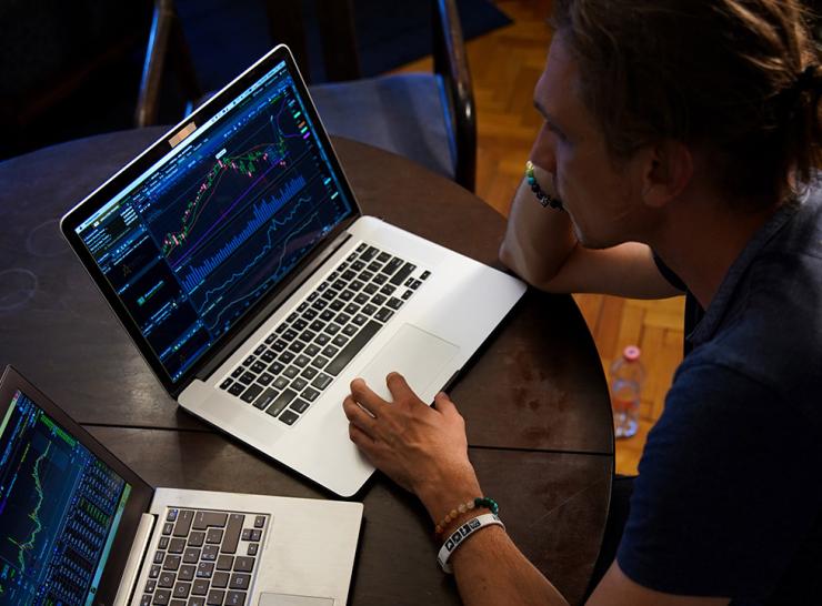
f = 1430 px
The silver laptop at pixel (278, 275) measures 1.1 feet across.
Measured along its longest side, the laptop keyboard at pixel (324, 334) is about 0.9 feet.
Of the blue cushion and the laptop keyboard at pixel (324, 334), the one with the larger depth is the blue cushion.
